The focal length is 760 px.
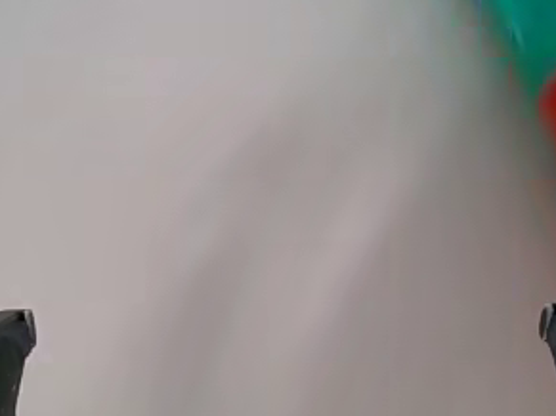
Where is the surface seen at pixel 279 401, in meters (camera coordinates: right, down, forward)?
(0.000, 0.044, 0.169)

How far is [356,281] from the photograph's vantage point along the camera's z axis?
0.621ft

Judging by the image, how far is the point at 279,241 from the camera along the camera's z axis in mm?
197

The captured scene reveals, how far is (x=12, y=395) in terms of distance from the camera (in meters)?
0.092

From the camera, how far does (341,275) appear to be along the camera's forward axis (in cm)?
19.1

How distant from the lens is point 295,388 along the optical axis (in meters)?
0.171

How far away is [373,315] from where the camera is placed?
0.600 feet

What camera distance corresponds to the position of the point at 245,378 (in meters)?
0.173

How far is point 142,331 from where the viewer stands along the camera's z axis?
0.180 m

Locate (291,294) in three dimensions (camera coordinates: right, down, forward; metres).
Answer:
(0.003, 0.022, 0.187)

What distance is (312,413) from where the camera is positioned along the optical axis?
0.167 meters

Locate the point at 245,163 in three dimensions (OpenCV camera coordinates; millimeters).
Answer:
(-9, -12, 214)

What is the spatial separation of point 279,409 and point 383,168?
0.077 metres
